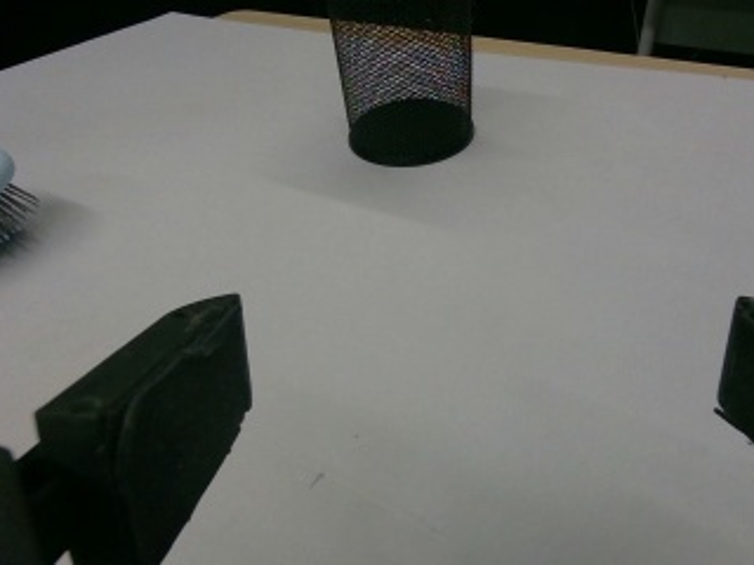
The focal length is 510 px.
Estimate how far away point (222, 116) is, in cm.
38.1
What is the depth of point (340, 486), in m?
0.17
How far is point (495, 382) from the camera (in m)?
0.19
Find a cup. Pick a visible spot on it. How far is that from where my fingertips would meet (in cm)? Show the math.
Where the fingertips would meet: pixel (477, 311), depth ≈ 11.2 cm
Cup: pixel (401, 38), depth ≈ 26.2 cm
Forward = object depth - fingertip depth = 26.2 - 11.2 = 15.0 cm
Right of the fingertips ≈ -2.7 cm
Down from the fingertips ≈ -13.1 cm
Distance = √(forward² + right² + down²) = √(15.0² + (-2.7)² + (-13.1)²) = 20.1 cm
